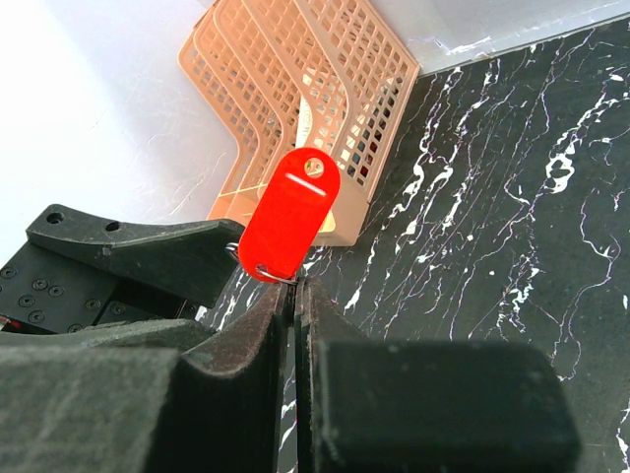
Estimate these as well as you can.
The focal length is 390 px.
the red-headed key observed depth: 14 centimeters
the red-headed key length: 5 centimeters
